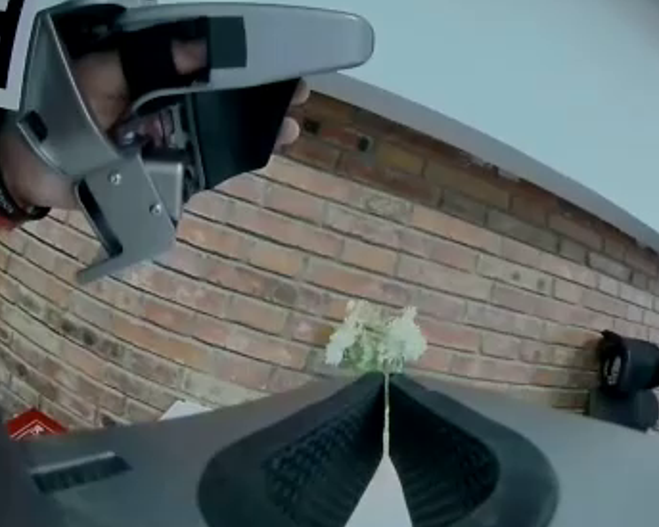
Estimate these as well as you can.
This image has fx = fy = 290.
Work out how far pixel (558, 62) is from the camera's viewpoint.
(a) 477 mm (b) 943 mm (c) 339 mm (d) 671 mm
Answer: (a)
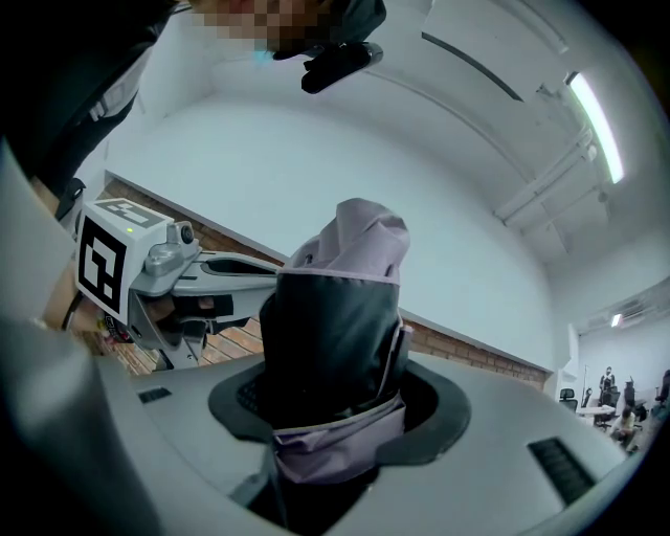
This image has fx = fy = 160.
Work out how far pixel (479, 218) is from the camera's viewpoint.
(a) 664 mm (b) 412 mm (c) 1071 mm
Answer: (c)
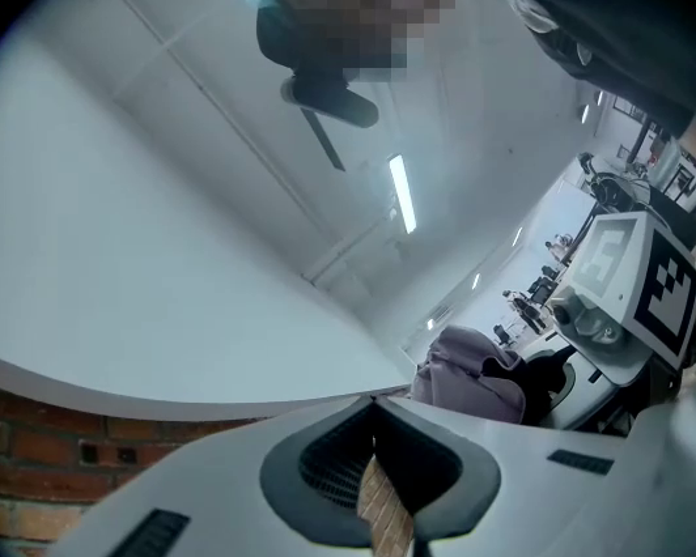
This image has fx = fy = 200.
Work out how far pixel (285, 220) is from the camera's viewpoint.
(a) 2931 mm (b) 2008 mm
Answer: (b)
